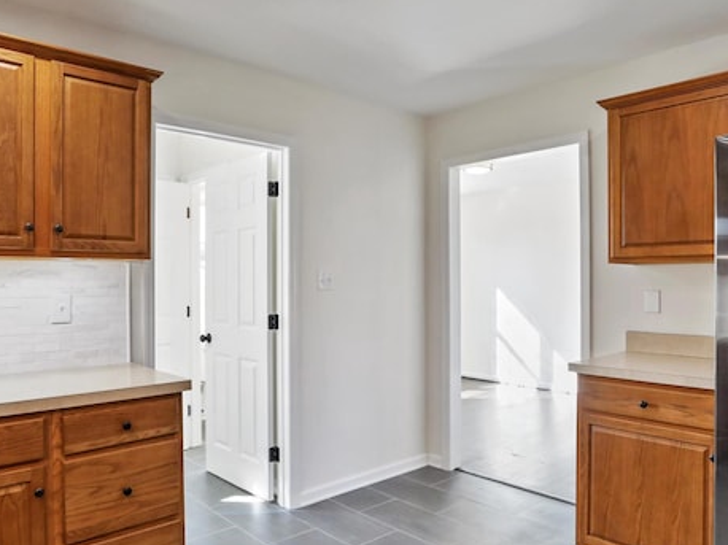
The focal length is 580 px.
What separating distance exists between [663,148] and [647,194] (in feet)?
0.69

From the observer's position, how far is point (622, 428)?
2503mm

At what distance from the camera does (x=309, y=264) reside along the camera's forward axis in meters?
3.42

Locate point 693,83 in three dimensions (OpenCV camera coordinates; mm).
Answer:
(1423, -816, 2577)

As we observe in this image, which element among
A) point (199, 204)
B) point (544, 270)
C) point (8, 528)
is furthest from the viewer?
point (544, 270)

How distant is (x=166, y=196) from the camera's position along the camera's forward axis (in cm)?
416

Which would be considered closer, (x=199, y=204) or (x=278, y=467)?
(x=278, y=467)

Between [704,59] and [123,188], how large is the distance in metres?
2.75

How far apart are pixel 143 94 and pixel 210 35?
0.53 meters

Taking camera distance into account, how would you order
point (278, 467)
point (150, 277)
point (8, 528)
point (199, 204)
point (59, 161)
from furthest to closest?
point (199, 204)
point (278, 467)
point (150, 277)
point (59, 161)
point (8, 528)

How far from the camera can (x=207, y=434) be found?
3.89m

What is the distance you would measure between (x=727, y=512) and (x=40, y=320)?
2.74 metres

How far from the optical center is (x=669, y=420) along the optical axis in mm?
2362

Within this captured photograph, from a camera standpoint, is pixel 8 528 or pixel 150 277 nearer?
pixel 8 528

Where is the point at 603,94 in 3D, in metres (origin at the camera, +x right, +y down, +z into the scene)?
(1.29, -0.96, 3.21)

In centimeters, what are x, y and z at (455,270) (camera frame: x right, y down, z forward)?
(62, -1, 400)

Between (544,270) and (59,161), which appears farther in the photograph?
(544,270)

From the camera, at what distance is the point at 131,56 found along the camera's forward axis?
2694 mm

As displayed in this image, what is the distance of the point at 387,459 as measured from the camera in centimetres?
382

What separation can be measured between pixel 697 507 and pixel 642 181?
141cm

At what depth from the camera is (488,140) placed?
3752 mm

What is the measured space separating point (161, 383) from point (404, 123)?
8.41ft

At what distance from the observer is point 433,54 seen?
119 inches
